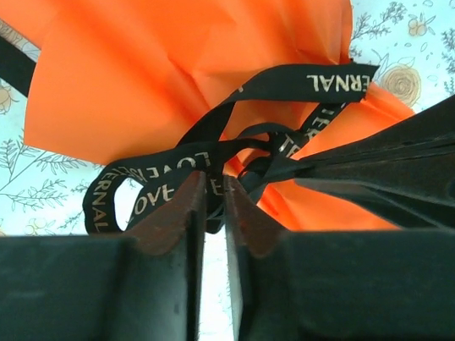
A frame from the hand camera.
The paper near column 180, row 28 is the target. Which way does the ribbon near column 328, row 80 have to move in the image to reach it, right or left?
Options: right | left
left
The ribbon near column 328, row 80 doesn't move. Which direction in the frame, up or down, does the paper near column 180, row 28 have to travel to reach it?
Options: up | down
down
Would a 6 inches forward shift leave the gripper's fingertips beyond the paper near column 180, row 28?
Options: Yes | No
Yes
